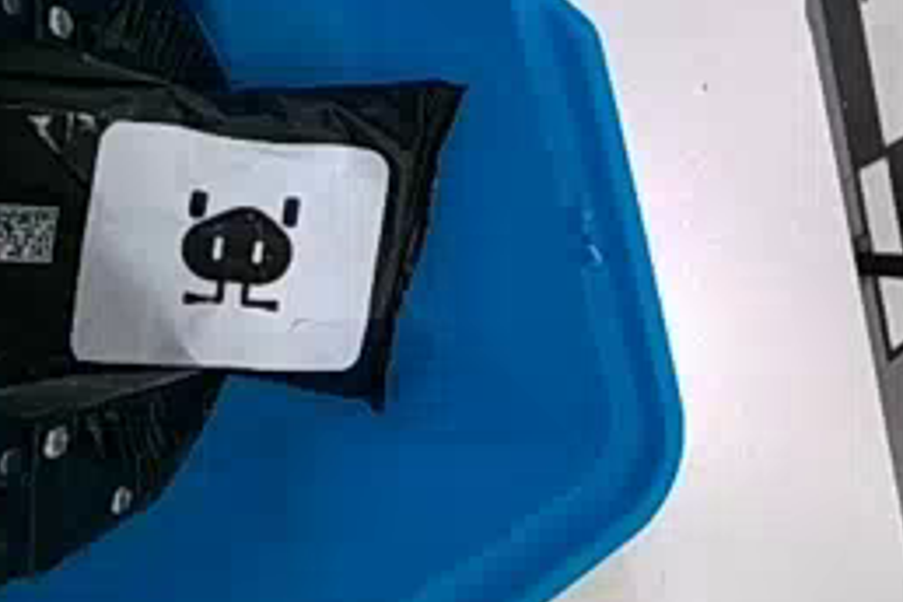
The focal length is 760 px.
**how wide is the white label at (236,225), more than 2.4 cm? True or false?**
True

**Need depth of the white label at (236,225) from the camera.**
16.2 cm

